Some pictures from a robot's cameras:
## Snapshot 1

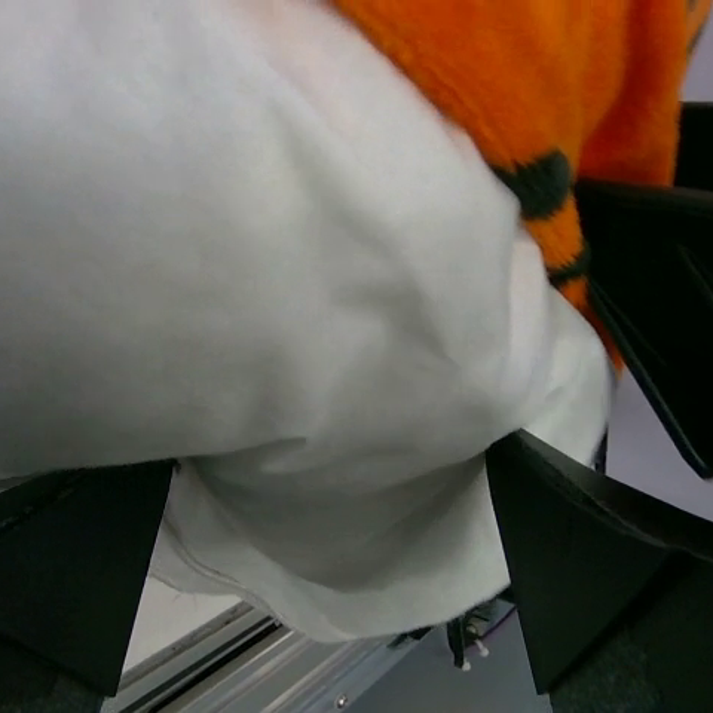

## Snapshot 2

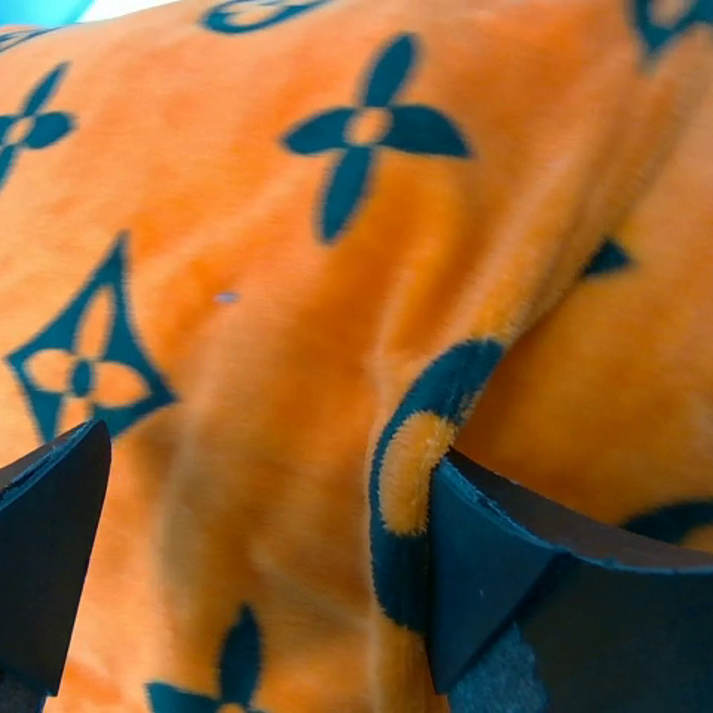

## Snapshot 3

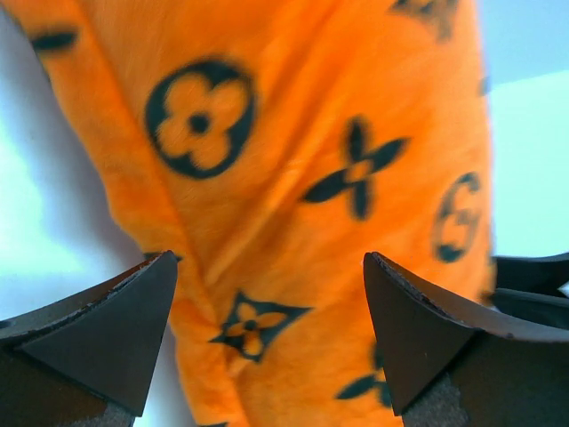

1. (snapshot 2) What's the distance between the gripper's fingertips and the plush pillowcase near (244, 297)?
4 cm
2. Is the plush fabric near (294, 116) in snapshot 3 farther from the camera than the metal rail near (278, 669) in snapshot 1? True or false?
false
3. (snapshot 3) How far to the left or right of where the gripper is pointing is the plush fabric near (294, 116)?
right: 1 cm
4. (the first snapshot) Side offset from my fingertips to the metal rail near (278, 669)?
left: 4 cm
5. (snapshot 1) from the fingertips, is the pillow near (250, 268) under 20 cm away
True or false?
true
